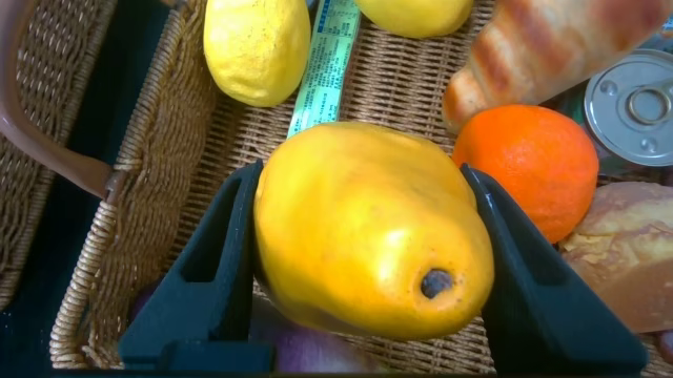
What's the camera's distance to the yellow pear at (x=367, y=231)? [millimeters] About 72 mm from the camera.
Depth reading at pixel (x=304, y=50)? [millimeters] Pixel (x=304, y=50) sits about 193 mm away.
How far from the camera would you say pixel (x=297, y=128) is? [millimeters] It's 208 mm away.
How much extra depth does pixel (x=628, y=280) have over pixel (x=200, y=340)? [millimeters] Pixel (x=628, y=280) sits 73 mm further back.
